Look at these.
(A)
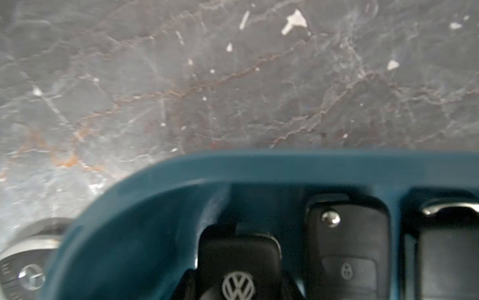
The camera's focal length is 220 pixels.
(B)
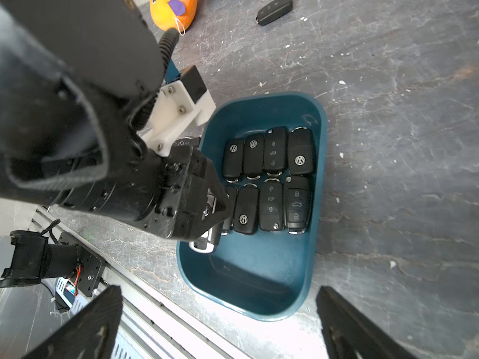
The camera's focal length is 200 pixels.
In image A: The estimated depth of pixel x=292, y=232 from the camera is 0.10 meters.
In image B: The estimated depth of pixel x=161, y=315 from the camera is 0.31 meters.
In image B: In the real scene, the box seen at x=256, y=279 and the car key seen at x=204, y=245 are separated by 0.10 meters, point to point.
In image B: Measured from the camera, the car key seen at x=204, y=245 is 0.22 meters away.
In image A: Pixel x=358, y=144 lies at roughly 0.10 meters from the camera.
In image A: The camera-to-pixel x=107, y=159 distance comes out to 0.12 meters.
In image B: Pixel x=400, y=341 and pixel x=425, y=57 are 0.30 meters apart.
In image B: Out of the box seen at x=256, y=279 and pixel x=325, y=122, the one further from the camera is the box seen at x=256, y=279.
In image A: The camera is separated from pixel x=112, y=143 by 0.12 meters.
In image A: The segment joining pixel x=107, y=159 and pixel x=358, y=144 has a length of 0.13 meters.
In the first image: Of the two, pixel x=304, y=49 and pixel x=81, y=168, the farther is pixel x=81, y=168.
